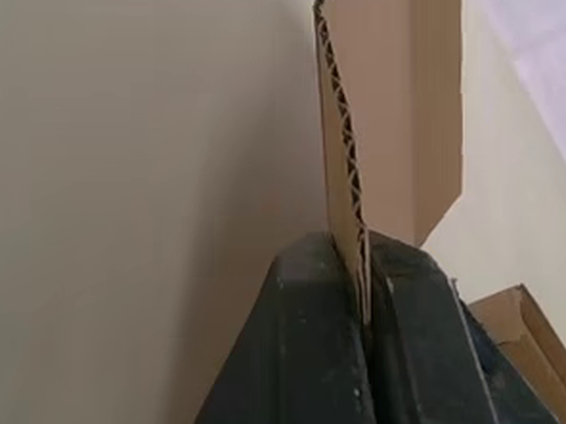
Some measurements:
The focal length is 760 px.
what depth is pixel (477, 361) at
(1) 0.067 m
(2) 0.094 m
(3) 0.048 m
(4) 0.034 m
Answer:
(1)
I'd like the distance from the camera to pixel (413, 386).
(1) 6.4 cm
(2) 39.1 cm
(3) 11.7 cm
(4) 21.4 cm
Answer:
(1)
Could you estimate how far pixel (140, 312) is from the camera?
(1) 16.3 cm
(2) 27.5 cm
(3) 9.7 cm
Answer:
(1)
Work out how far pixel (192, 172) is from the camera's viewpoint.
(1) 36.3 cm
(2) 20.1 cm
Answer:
(2)
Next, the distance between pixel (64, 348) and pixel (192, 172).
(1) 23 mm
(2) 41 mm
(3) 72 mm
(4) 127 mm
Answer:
(3)
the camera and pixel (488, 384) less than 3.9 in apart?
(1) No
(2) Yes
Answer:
(2)
